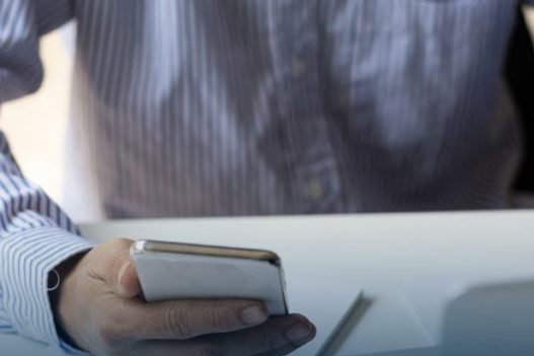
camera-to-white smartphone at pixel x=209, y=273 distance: 0.679 metres
